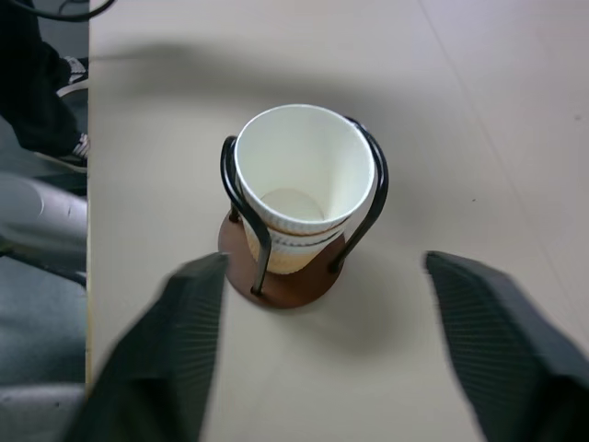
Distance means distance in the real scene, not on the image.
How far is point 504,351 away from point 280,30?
41.7cm

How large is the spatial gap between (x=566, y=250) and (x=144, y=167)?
40.0 centimetres

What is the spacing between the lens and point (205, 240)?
30.1 centimetres

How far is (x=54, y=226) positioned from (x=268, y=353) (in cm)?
32.6

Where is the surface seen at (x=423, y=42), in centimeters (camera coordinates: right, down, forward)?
(16.2, -21.8, 43.6)

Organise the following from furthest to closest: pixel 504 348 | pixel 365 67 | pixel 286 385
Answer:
1. pixel 365 67
2. pixel 286 385
3. pixel 504 348

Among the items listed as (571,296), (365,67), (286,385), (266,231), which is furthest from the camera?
(365,67)

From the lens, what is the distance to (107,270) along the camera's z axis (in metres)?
0.283

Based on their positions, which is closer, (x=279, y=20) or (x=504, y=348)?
(x=504, y=348)

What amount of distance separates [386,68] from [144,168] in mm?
283

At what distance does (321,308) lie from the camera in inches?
11.37

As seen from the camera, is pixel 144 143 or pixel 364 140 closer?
pixel 364 140

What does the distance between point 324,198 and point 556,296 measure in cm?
23.7

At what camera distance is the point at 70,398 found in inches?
15.87

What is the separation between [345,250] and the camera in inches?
9.95

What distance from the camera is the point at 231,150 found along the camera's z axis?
0.637 feet

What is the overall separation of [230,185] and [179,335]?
0.424ft

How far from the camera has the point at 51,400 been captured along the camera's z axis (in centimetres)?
38.8

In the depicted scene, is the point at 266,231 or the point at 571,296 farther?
the point at 571,296

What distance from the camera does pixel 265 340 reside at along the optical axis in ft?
0.902

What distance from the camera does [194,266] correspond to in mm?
84

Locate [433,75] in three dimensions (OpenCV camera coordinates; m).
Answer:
(0.166, -0.171, 0.417)

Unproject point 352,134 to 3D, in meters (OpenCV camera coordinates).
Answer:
(0.036, -0.050, 0.209)
